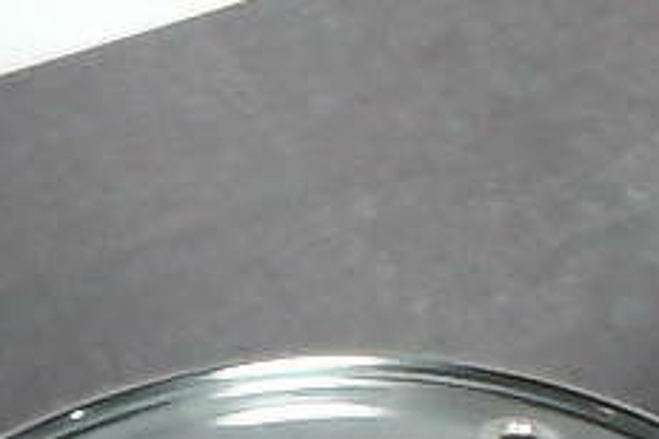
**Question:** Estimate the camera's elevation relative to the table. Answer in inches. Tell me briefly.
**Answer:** The camera is at 16.7 inches.

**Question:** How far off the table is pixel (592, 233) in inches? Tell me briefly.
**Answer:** Its height is 0.0 inches.

